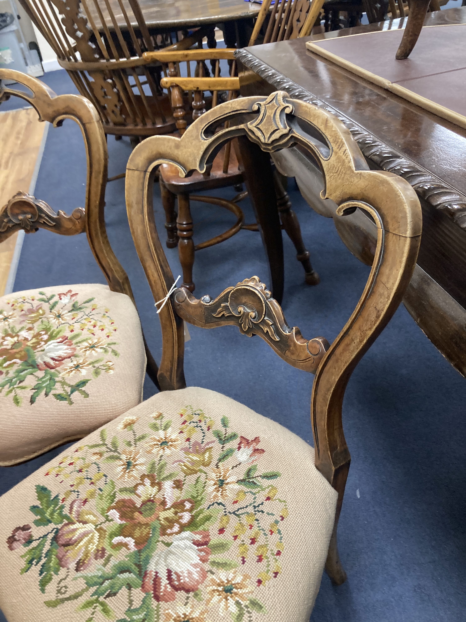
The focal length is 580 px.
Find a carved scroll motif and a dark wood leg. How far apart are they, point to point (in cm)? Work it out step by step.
Carved scroll motif: pixel (252, 321), depth ≈ 88.3 cm
Dark wood leg: pixel (264, 207), depth ≈ 147.8 cm
Offset across the image ≈ 28.4 cm
Depth offset = 147.8 - 88.3 = 59.5 cm
Distance = √(offset across the image² + depth offset²) = √(28.4² + 59.5²) = 65.9 cm
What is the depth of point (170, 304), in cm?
100.7
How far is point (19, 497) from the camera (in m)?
0.882
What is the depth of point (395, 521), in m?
1.235
